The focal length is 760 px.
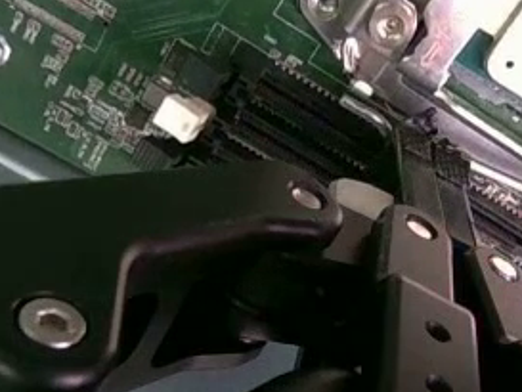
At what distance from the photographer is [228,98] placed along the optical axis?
145 mm

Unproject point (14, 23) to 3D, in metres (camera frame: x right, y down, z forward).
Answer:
(-0.049, -0.035, 0.160)

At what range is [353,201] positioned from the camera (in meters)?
0.13

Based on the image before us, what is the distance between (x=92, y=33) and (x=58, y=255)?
87 mm

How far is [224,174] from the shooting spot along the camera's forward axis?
0.11 m

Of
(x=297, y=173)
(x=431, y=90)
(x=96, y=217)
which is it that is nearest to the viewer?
(x=96, y=217)

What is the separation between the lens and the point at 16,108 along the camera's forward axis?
0.560 feet

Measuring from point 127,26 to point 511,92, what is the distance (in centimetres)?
7.7

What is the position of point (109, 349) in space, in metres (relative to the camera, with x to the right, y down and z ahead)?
(-0.014, 0.015, 0.074)

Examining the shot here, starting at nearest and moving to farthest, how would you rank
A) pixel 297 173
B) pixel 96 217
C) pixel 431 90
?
1. pixel 96 217
2. pixel 297 173
3. pixel 431 90

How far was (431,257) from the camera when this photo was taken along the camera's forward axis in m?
0.11

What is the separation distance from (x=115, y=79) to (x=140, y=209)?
7.5 cm

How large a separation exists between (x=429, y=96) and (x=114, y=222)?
3.17 inches

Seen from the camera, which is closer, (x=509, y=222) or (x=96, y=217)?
(x=96, y=217)

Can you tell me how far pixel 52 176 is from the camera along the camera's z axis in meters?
0.17

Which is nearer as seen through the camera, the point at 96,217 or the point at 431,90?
the point at 96,217

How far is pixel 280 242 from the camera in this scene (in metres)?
0.10

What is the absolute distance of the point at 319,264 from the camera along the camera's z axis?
4.28 inches

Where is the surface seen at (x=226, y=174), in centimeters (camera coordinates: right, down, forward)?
(-0.5, -0.3, 10.9)

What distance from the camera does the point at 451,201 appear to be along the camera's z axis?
0.14 m

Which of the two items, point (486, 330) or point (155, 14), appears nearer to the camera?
point (486, 330)

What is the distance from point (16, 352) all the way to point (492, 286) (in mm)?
73
